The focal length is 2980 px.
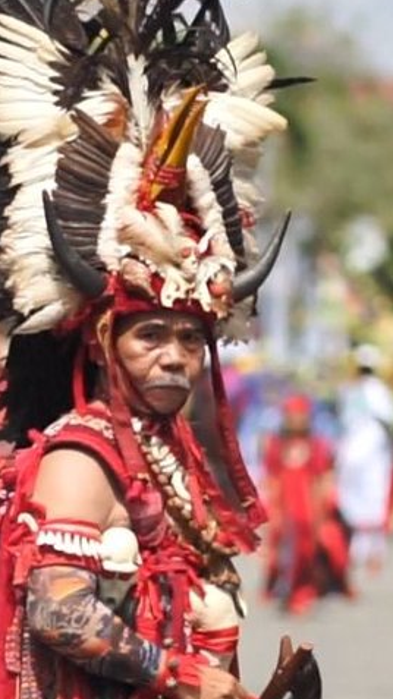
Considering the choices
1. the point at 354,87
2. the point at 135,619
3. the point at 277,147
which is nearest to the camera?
the point at 135,619

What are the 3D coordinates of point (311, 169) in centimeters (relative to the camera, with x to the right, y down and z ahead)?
(246, -385, 6386)

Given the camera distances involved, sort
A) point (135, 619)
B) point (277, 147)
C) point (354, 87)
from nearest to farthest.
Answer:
point (135, 619), point (277, 147), point (354, 87)

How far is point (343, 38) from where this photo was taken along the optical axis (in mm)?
63462

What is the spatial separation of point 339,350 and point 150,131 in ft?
106

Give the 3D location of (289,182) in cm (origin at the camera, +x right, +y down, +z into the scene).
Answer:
(195, -351, 6275)

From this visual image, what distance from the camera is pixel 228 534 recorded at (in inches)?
218

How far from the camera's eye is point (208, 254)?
552cm

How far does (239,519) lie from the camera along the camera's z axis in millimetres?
5597

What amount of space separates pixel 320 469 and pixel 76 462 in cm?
1708

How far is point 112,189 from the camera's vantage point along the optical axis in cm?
548

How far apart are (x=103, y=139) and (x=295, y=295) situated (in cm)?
4889

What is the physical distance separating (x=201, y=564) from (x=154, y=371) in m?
0.37

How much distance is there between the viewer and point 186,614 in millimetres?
5401

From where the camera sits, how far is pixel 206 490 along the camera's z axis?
5.57 m

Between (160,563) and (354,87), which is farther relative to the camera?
(354,87)

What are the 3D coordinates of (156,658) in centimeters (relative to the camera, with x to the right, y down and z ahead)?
(-7, 54, 524)

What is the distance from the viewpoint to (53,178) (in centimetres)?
555

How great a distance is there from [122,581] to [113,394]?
0.37 metres

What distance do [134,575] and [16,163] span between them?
2.77 ft

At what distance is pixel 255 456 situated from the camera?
2987 cm

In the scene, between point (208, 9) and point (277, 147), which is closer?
point (208, 9)

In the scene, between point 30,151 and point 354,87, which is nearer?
point 30,151
